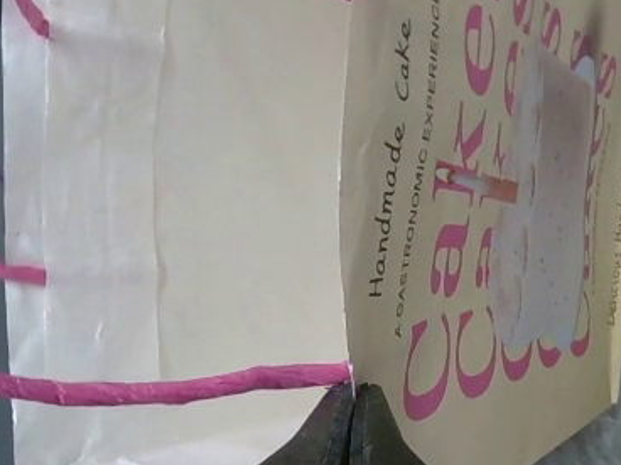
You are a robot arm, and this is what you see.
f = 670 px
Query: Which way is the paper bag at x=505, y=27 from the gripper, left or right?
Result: Right.
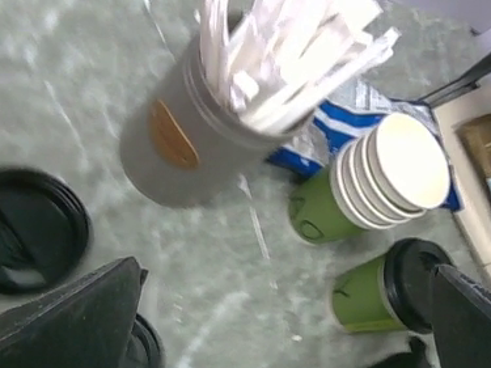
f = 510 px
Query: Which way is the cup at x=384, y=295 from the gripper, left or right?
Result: Right.
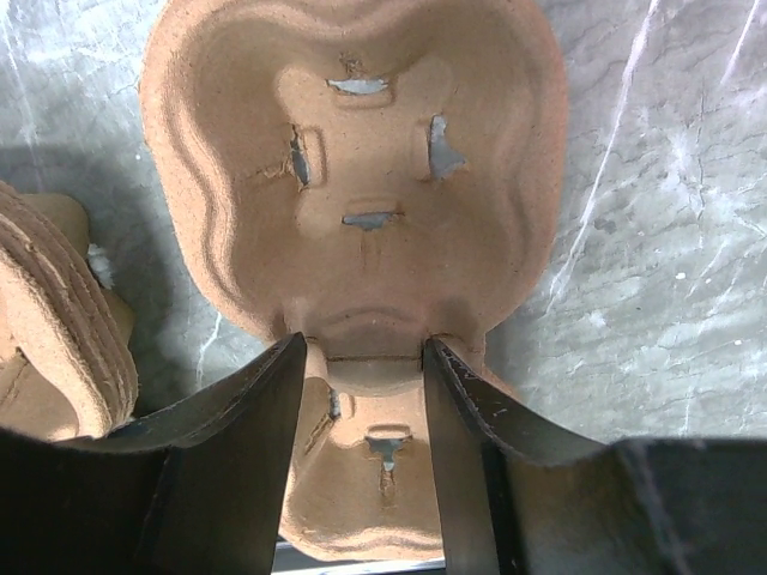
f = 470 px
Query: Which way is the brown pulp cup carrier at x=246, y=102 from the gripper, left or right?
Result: Left.
